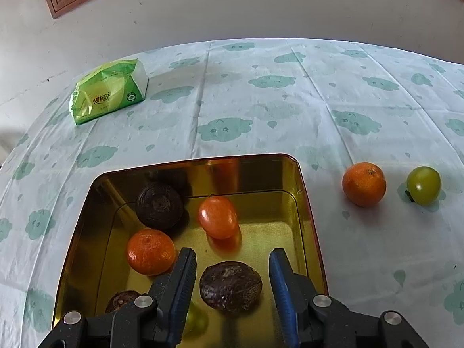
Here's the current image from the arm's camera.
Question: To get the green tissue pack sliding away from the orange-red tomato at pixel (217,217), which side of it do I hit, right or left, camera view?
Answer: right

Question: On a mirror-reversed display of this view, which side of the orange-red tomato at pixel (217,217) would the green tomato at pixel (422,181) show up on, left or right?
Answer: left

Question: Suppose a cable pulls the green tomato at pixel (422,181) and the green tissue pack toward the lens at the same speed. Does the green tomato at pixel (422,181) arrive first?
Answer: yes

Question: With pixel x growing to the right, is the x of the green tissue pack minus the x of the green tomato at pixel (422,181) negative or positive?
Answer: negative

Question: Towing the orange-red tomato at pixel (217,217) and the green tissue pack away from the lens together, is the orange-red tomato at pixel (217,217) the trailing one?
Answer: yes

